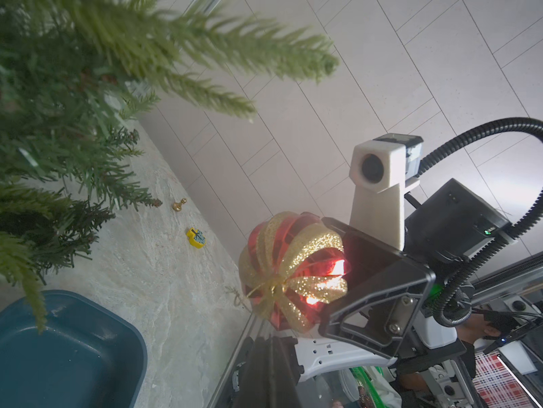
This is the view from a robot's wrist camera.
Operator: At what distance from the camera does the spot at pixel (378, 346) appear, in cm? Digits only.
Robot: 16.7
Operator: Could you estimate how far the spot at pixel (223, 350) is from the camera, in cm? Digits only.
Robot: 48.1
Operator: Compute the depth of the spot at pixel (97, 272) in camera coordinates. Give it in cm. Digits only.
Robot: 36.0
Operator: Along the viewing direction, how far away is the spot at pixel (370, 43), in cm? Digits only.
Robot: 61.1
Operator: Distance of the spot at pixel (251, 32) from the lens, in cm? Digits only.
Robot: 7.2
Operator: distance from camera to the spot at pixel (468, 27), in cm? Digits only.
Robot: 56.9
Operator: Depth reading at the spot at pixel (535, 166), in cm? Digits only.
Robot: 59.6
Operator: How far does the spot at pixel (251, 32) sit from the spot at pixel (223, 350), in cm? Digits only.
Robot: 54.6
